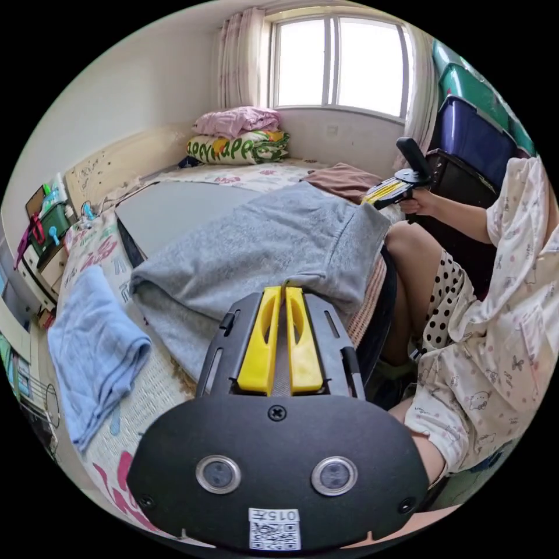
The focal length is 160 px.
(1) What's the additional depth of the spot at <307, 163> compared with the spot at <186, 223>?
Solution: 82.4 centimetres
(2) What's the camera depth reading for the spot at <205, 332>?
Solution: 22.9 centimetres
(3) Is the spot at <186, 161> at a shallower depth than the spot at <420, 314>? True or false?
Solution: false
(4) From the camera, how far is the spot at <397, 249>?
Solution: 42.1 centimetres
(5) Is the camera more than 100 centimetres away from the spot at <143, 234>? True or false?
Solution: false
